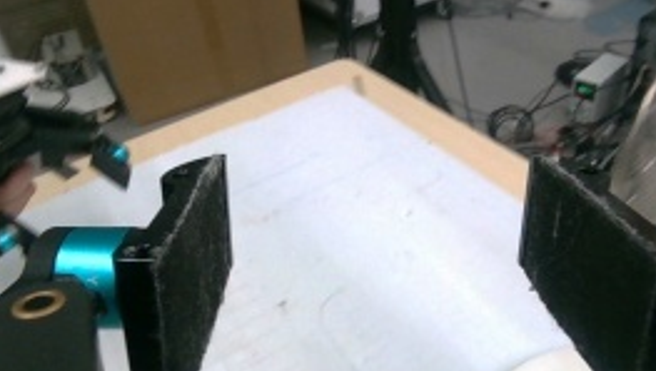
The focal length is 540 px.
the point at column 522, row 369 distance from viewpoint: 37 centimetres.
lens-to-point at column 270, row 36 distance: 211 centimetres.
depth to the point at column 450, row 1: 268 centimetres.
